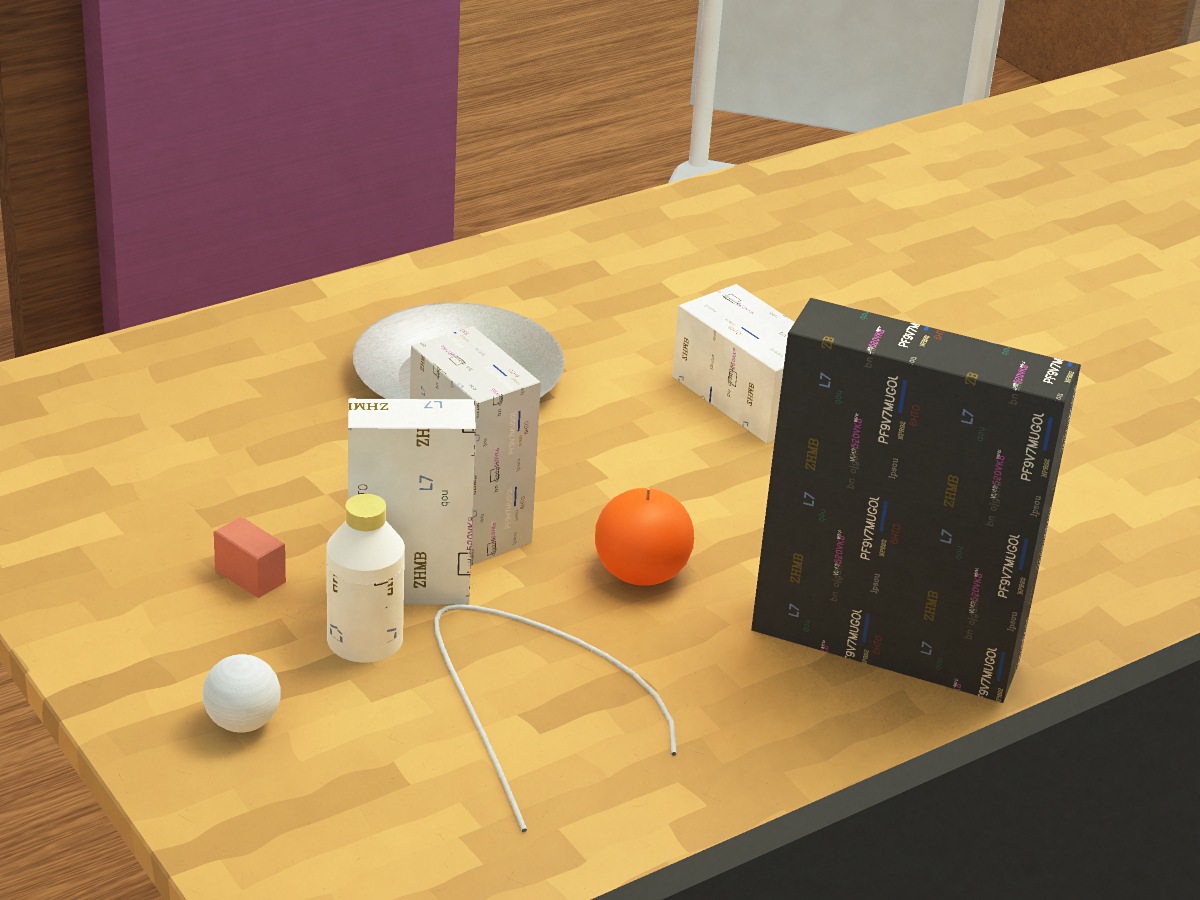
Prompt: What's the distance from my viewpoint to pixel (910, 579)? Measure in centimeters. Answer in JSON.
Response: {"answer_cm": 180}

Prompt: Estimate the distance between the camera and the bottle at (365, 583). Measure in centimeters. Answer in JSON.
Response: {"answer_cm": 178}

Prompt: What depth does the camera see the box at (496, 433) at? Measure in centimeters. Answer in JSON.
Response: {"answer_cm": 187}

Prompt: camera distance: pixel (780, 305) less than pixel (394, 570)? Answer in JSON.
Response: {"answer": false}

